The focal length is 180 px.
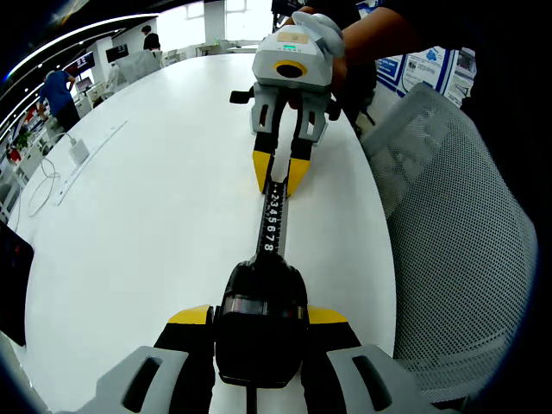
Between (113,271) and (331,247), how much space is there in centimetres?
25.1

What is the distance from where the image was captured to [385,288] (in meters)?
0.162

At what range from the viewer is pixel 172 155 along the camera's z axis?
0.837 ft

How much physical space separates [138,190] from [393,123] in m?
0.450

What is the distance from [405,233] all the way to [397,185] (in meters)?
0.084

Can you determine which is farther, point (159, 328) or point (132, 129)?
point (132, 129)

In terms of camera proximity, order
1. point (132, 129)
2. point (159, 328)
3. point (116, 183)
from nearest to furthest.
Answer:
point (159, 328) → point (116, 183) → point (132, 129)

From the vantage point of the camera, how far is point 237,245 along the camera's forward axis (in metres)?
0.182

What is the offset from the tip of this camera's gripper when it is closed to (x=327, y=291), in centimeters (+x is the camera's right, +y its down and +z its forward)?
(5.5, 1.3, 4.5)

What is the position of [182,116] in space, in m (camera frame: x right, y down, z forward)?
(-0.189, -0.228, 0.334)

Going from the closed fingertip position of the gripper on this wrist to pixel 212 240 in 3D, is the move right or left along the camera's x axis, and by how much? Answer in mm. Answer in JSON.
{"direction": "left", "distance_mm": 60}

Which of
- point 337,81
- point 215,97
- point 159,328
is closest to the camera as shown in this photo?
point 159,328

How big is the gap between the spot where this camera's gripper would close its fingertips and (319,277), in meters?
0.072

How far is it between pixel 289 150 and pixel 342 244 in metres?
0.165

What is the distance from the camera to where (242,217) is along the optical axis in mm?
200

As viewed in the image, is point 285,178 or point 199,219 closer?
point 199,219

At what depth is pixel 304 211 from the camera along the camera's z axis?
210 mm

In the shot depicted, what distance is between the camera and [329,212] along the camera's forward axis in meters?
0.212

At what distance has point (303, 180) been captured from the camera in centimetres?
23.7

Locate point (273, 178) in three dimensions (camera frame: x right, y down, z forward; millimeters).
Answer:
(9, -51, 234)

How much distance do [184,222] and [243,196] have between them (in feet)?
0.251

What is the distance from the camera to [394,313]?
0.479 feet

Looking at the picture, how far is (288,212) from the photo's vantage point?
0.207 m

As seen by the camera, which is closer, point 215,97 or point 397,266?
point 397,266

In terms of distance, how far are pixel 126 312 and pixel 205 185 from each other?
0.597ft

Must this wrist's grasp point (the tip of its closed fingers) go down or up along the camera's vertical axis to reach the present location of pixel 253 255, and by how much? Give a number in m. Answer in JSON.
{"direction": "up", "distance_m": 0.021}

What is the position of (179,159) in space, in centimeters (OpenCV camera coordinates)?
(-13.3, -8.9, 24.9)
